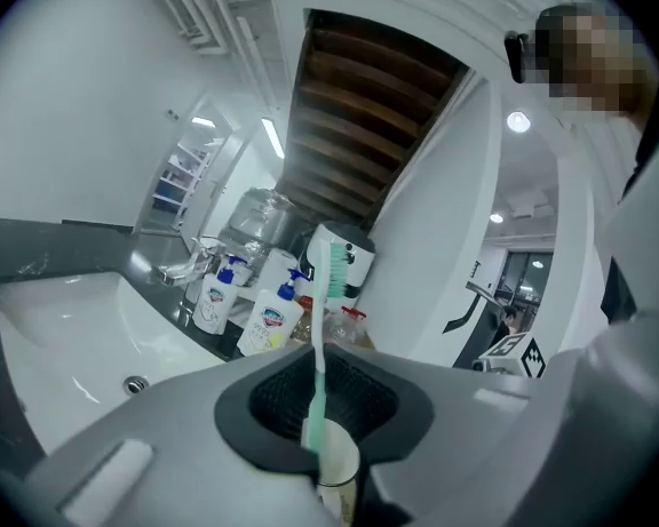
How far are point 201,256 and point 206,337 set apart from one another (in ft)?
0.56

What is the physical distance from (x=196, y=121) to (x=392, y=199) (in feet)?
13.63

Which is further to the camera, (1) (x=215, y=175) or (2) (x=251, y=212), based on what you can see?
(1) (x=215, y=175)

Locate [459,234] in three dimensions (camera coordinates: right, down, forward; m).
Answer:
(0.574, -0.126, 0.660)

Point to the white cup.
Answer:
[341,471]

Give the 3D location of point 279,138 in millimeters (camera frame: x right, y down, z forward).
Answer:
(-854, -2200, 2568)

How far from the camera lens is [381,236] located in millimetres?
1863

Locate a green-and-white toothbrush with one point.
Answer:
(319, 340)

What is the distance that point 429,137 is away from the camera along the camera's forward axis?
5.001 feet

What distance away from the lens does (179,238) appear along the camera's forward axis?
2367 mm

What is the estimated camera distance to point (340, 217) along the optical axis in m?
2.38

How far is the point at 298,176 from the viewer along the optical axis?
2141mm

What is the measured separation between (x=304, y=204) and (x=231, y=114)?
2008mm

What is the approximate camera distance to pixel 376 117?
1251mm

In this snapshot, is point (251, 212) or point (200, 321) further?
point (251, 212)

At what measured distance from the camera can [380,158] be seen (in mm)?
1612

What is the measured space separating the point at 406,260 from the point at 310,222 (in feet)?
5.37

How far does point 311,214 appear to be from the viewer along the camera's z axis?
7.805 ft

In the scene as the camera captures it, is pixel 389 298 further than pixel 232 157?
No
